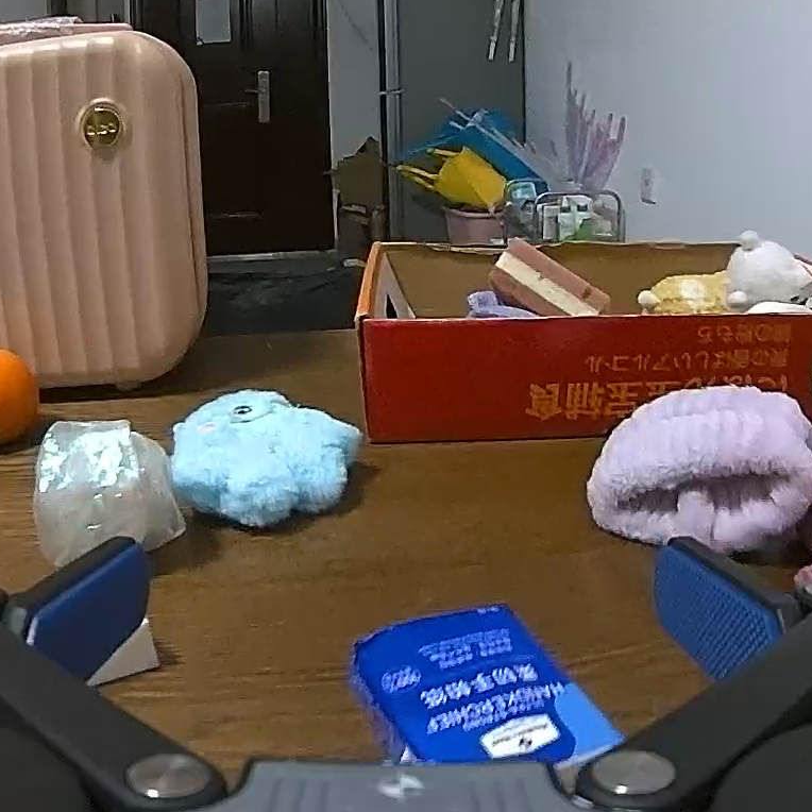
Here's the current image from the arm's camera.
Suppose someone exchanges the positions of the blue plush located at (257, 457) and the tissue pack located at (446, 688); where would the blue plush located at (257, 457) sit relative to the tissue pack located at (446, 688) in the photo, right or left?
right
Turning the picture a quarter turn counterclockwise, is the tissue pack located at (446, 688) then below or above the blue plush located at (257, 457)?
above
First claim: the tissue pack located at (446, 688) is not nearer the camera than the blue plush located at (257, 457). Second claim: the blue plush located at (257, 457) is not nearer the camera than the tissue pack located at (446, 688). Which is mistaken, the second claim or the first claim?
the first claim
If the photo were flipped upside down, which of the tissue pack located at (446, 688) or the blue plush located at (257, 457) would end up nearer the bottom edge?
the blue plush
